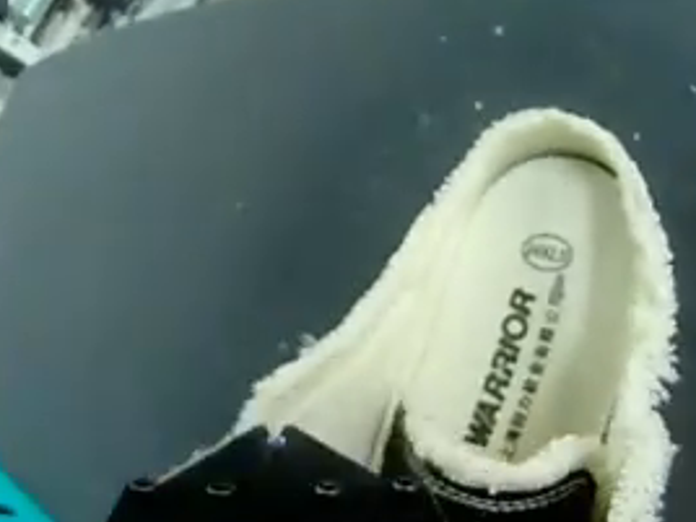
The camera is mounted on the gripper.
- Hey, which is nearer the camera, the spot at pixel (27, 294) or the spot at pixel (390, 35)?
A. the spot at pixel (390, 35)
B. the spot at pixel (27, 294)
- A.
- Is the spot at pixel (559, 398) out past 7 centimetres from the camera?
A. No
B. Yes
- B.
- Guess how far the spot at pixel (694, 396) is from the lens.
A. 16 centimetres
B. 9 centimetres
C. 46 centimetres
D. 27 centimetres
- A.
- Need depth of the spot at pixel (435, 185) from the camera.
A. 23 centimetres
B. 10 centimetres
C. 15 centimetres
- A.
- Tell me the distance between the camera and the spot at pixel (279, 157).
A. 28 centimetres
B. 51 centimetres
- A.
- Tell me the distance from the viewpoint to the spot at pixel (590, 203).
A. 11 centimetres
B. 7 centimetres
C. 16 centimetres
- C.
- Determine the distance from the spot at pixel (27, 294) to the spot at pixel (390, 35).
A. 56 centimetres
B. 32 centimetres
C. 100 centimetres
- B.
